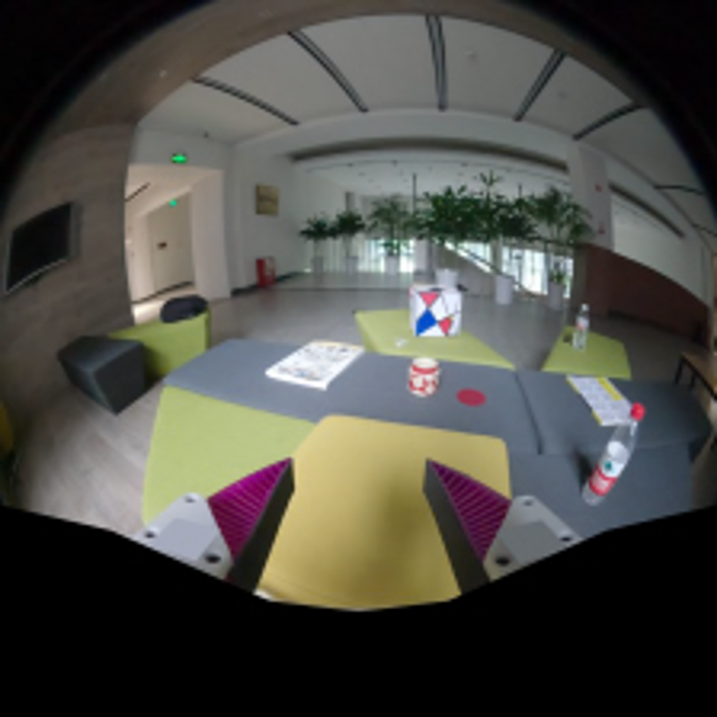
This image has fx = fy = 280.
Prompt: From where this photo was taken, how far away is the taller red-white-blue container located at (436,312) (feet)?
Response: 4.0

Prompt: Please tell me the depth of pixel (385,158) as seen from the camera. Answer in feet.
Response: 16.9

Prompt: If I'm looking through this camera, how far away is the small red-and-white cup located at (424,376) (feet)?
Response: 2.6

